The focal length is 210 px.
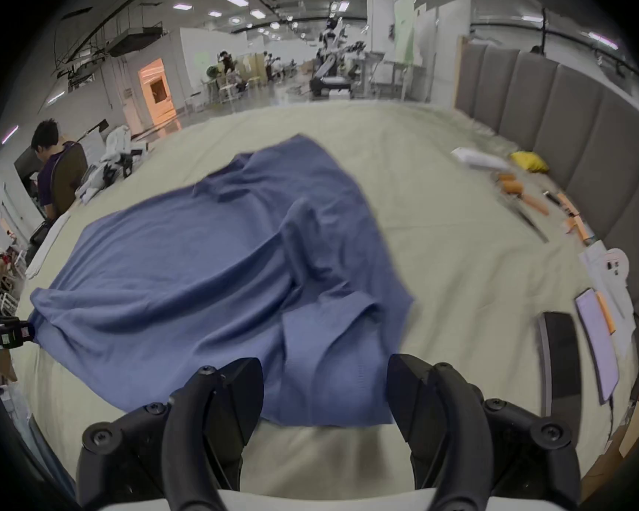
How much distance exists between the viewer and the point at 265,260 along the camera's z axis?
0.20 m

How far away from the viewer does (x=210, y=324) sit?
190 millimetres

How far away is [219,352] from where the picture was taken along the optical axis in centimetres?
17.4

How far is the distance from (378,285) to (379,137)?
0.35 metres

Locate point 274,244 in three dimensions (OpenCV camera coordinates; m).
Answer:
(-0.043, -0.011, 0.200)

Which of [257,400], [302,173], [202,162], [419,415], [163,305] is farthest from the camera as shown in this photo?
[202,162]

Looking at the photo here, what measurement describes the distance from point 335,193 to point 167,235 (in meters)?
0.23

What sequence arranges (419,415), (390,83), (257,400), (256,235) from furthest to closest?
(390,83), (256,235), (257,400), (419,415)

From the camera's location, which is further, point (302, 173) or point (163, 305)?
point (302, 173)

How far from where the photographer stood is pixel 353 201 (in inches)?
9.41

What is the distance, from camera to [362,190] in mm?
262

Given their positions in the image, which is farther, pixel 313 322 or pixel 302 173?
pixel 302 173

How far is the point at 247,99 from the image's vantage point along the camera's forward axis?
3733 mm

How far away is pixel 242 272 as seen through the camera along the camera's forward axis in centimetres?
20.8

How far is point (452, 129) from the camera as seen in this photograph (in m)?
0.44

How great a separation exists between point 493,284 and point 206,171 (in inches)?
18.78

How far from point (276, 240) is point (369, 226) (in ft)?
0.32

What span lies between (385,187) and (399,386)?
23.8 cm

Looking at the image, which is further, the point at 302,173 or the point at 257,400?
the point at 302,173

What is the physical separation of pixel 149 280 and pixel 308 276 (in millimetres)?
195

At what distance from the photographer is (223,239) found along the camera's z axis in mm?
226

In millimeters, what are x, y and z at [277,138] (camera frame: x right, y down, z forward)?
(-95, -261, 420)

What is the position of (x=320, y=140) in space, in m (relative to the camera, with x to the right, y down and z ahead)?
(0.000, -0.230, 0.384)
